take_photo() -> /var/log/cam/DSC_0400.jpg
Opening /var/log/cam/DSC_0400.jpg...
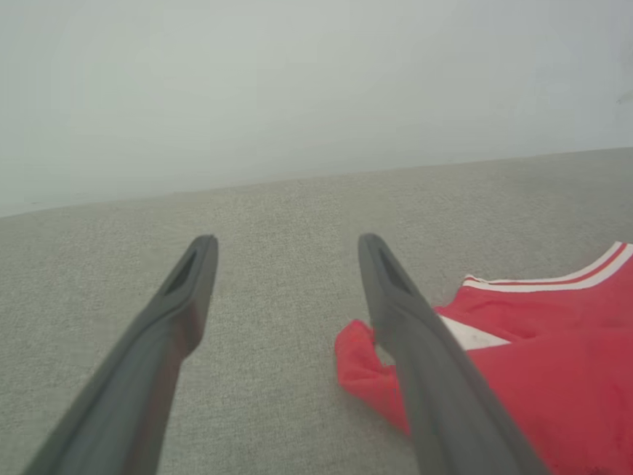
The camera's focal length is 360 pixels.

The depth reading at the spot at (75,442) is 5.2 centimetres.
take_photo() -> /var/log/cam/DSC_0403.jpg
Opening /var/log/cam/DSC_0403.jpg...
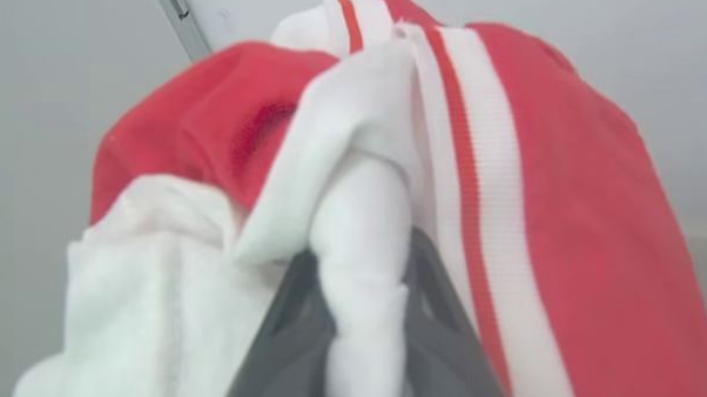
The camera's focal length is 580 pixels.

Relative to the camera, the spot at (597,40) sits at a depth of 45.1 centimetres.
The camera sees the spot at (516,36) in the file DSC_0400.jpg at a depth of 56.5 centimetres.
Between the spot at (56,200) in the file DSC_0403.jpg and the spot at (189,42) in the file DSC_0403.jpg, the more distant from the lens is the spot at (189,42) in the file DSC_0403.jpg.
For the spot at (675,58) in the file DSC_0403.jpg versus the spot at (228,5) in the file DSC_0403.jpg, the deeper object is the spot at (228,5) in the file DSC_0403.jpg.
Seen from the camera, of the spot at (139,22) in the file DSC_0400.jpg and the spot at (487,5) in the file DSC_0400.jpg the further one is the spot at (487,5) in the file DSC_0400.jpg.
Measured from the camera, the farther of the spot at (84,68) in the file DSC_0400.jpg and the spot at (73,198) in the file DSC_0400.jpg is the spot at (73,198) in the file DSC_0400.jpg.
